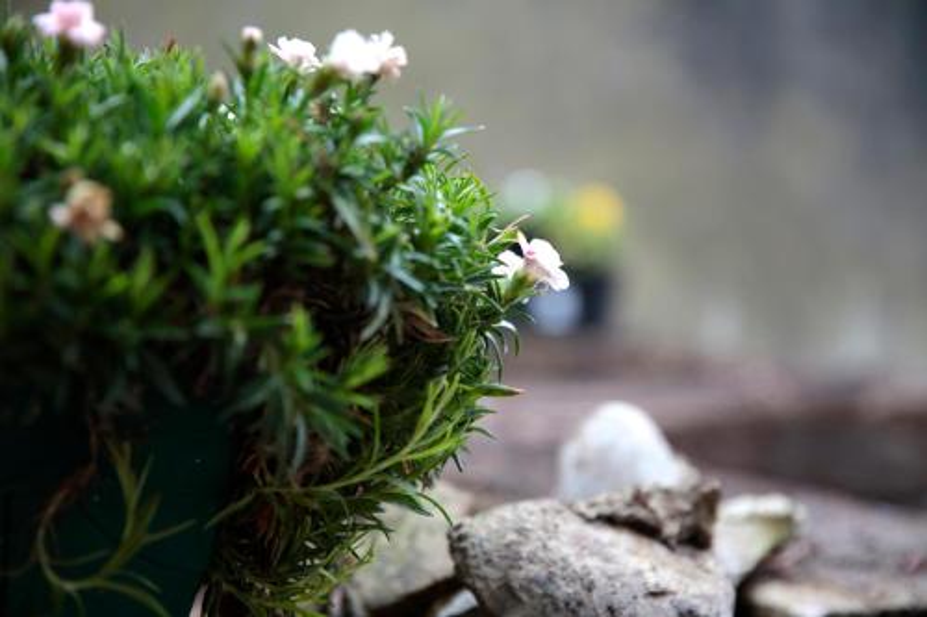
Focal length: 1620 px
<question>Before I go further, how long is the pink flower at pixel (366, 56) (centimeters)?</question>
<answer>2.3 centimetres</answer>
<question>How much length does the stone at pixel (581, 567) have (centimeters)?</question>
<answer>9.6 centimetres</answer>
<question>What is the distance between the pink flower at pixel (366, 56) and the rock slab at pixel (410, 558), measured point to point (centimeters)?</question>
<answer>21.9 centimetres</answer>
